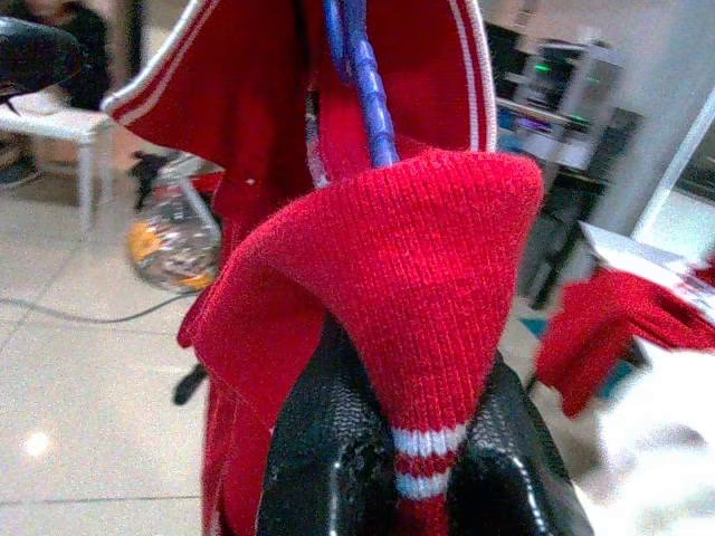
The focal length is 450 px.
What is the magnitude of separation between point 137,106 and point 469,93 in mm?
103

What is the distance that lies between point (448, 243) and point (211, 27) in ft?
0.368

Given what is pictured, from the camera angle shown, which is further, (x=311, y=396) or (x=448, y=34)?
(x=448, y=34)

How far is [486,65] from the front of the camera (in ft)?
0.375

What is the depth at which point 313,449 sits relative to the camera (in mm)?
56

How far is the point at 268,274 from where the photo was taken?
0.087 metres

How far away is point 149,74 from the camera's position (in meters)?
0.138

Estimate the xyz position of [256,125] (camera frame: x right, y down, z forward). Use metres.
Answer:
(-0.036, -0.050, 0.163)

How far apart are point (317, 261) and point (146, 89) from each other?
11.3 cm

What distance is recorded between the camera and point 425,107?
4.85 inches

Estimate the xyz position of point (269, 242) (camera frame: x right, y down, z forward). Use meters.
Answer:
(-0.013, -0.003, 0.070)

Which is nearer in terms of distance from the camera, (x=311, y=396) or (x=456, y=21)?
(x=311, y=396)

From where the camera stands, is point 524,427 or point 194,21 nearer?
point 524,427

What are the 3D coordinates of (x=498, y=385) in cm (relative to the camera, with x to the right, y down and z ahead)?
(2.0, 1.7, 6.4)

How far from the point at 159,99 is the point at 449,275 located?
0.414ft

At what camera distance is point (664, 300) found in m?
0.924

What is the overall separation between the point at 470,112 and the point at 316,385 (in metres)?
0.087

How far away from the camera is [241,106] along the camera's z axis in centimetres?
15.6

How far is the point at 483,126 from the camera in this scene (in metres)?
0.118

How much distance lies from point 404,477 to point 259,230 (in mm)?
43

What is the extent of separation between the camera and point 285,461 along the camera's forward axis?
0.058 metres
